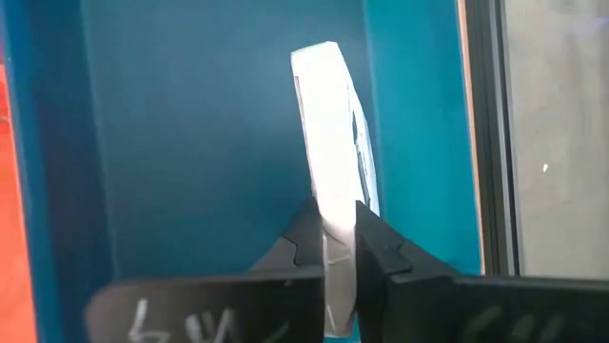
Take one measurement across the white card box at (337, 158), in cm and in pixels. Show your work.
Actual size ≈ 7.5 cm
Edge pixels: (323, 41), (355, 300)
Size in the image = √((355 - 323)² + (300 - 41)²) = 261 px
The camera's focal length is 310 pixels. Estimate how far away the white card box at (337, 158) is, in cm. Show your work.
Distance = focal length · actual size / size in the image = 310 · 7.5 / 261 = 8.9 cm
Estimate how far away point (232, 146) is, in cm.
18.0
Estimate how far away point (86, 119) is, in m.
0.148
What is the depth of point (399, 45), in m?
0.195
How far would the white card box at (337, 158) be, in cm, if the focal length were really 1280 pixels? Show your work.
Distance = focal length · actual size / size in the image = 1280 · 7.5 / 261 = 36.8 cm
